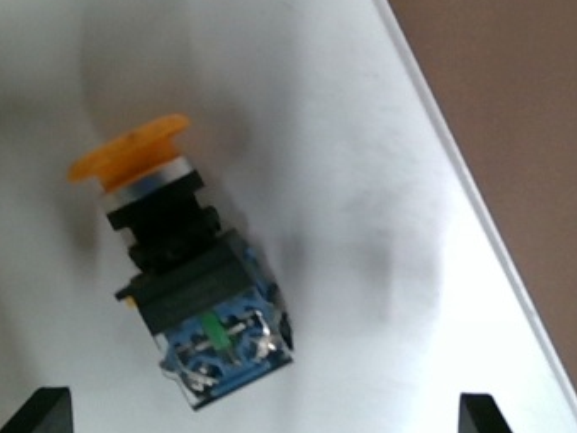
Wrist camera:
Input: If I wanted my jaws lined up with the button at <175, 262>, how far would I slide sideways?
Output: Close to 29mm to the left.
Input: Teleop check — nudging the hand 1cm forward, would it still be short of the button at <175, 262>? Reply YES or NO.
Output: YES
